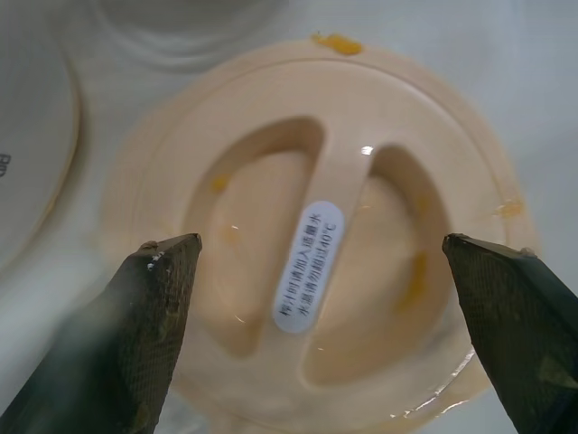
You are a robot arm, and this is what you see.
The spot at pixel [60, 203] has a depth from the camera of 145 mm.
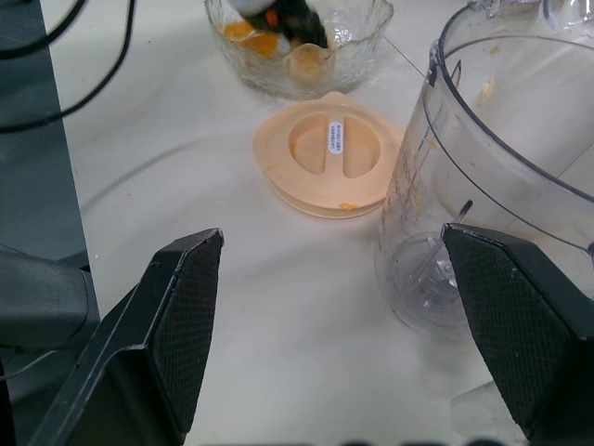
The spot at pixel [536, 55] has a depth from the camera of 181 mm.
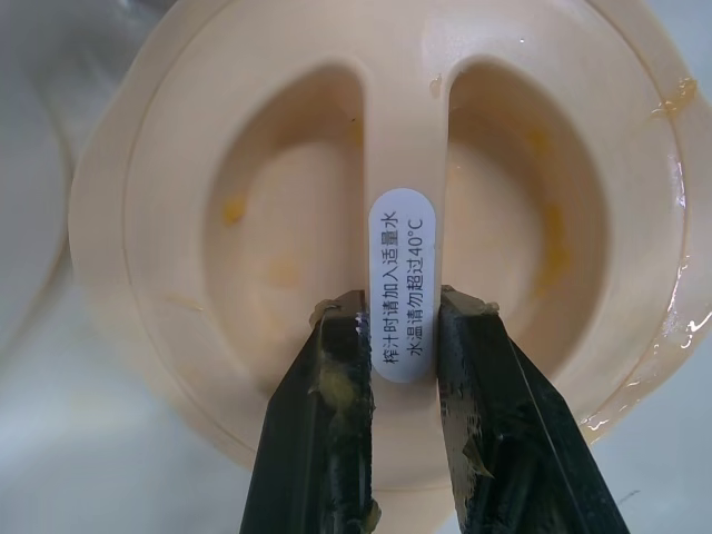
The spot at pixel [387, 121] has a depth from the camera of 82 mm.
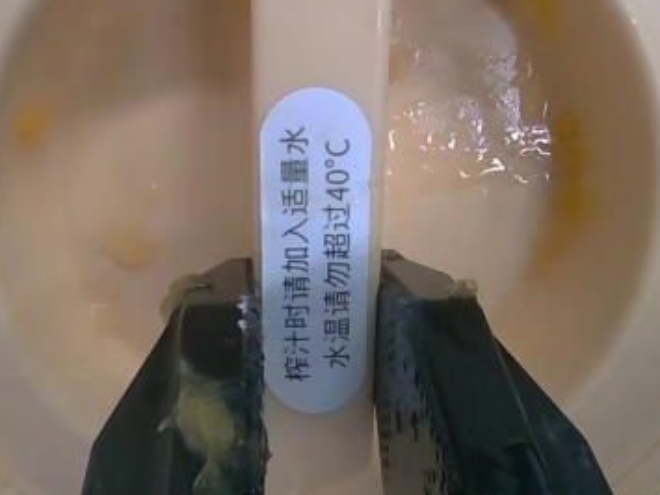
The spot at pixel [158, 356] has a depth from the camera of 73 mm.
